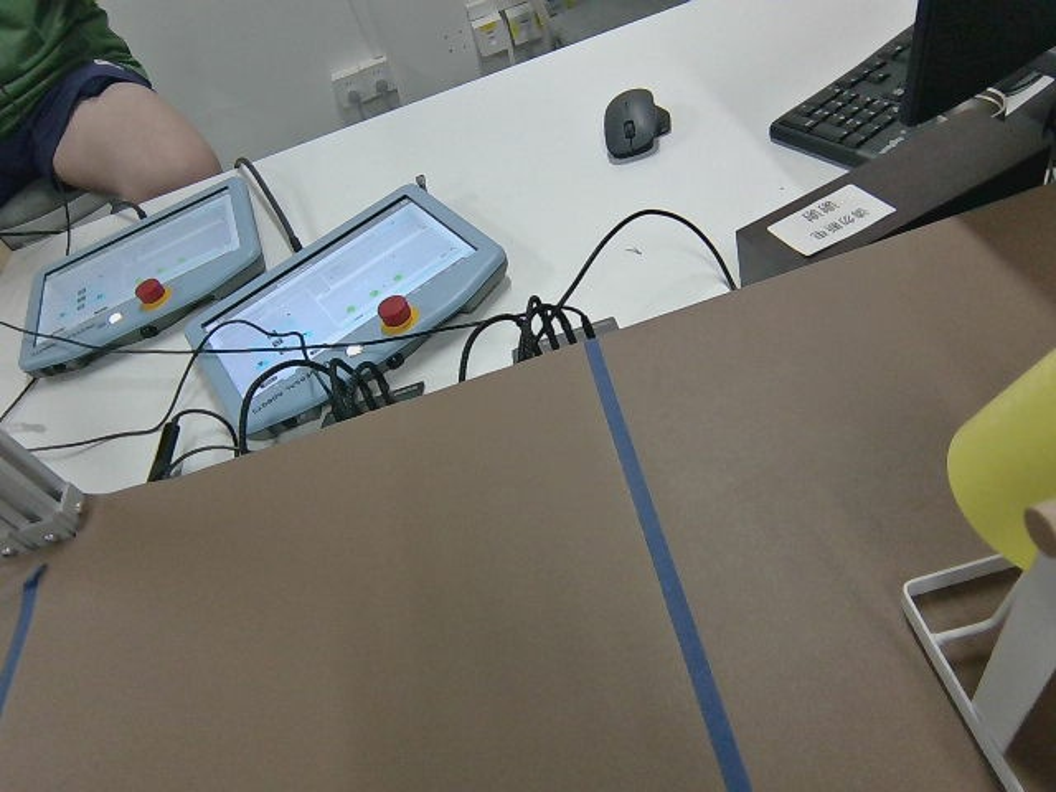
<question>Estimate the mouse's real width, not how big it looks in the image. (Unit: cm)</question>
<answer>7.7</answer>
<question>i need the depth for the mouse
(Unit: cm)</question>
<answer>82.8</answer>
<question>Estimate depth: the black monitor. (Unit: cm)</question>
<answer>48.8</answer>
